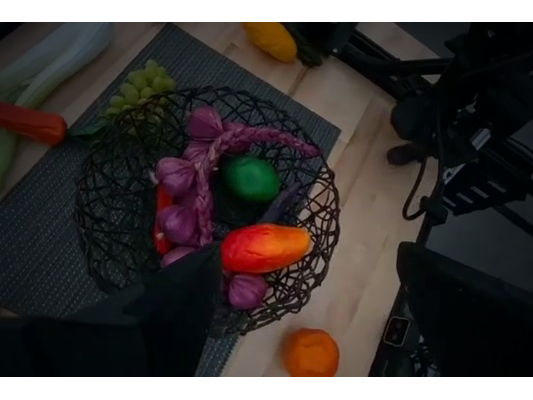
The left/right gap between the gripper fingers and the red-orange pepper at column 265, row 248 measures 0.035 metres to the left.
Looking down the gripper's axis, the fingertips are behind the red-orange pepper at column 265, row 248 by 0.247 metres.
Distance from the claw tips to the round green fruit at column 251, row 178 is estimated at 0.336 metres.
